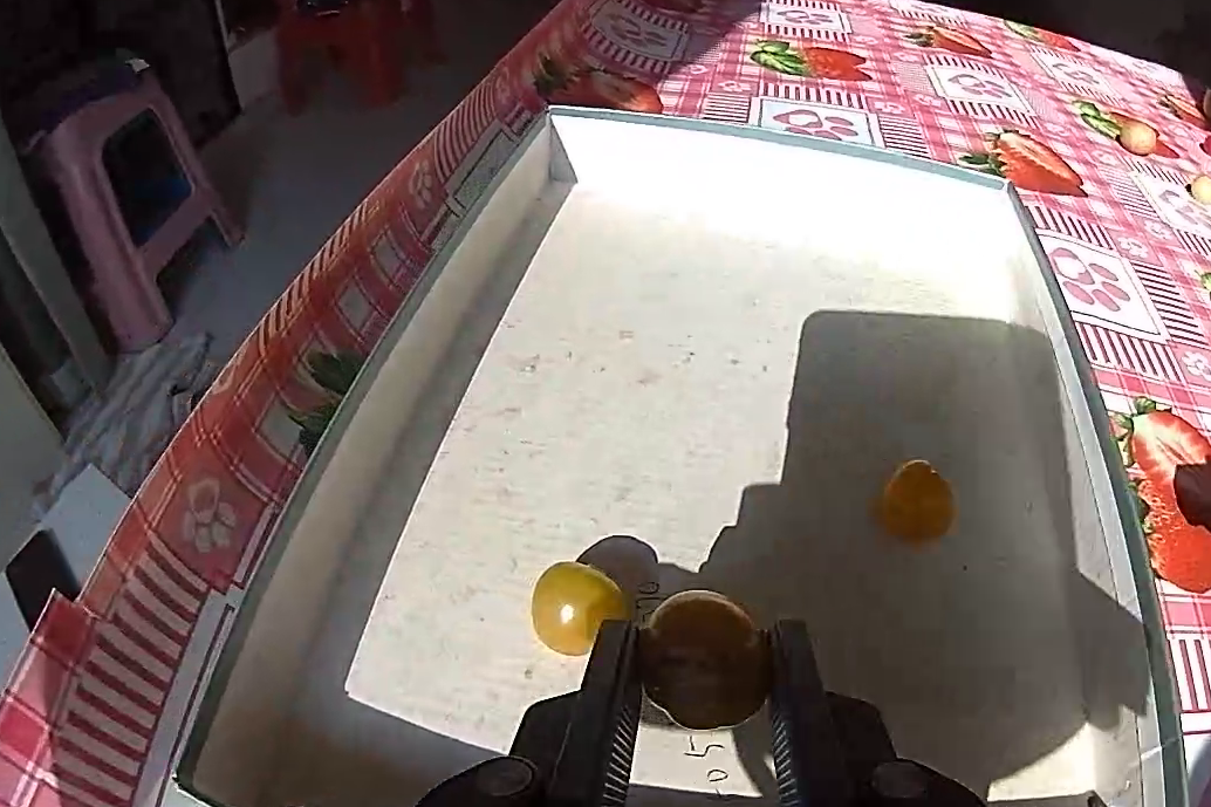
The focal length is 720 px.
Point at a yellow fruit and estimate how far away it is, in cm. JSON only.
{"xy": [576, 597], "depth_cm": 15.3}
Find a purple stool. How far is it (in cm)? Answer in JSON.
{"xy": [134, 185], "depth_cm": 91.3}
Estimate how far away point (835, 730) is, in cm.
9.2
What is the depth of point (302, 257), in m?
1.175
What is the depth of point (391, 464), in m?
0.194
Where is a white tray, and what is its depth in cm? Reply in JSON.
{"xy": [693, 339], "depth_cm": 23.9}
